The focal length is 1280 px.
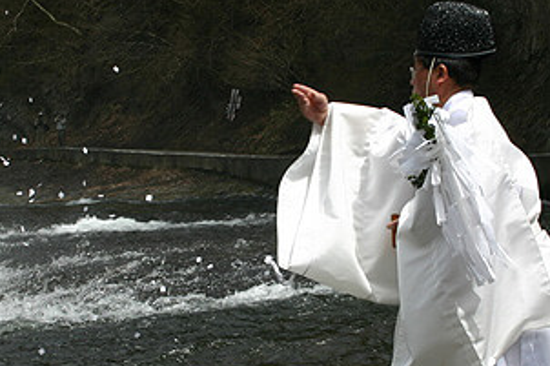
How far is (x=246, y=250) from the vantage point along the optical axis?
1392 centimetres

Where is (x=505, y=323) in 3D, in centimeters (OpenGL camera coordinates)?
(71, -43, -399)

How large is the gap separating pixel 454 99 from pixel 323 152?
1.97ft

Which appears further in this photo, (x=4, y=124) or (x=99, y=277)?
(x=4, y=124)

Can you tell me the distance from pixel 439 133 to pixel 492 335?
0.65 metres

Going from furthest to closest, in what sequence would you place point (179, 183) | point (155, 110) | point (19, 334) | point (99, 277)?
point (155, 110), point (179, 183), point (99, 277), point (19, 334)

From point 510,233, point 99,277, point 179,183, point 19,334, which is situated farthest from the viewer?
point 179,183

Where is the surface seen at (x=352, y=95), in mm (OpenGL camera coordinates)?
(1459, 1648, -24236)

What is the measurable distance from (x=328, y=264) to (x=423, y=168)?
64 cm

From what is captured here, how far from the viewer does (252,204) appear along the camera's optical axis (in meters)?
21.4

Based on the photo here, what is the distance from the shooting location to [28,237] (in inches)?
650

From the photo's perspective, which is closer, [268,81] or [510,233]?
[510,233]

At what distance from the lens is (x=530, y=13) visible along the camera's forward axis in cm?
2130

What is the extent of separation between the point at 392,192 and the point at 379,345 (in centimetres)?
451

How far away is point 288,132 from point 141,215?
581cm

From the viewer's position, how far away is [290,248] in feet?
14.9

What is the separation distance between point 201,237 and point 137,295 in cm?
419

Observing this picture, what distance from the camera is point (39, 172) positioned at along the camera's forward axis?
102 feet

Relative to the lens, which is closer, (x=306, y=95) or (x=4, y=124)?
(x=306, y=95)

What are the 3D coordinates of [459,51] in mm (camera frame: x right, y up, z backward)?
(606, 430, -4217)

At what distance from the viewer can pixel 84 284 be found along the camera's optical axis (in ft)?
39.5

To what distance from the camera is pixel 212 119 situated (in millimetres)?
29879

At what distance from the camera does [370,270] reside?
14.6 feet
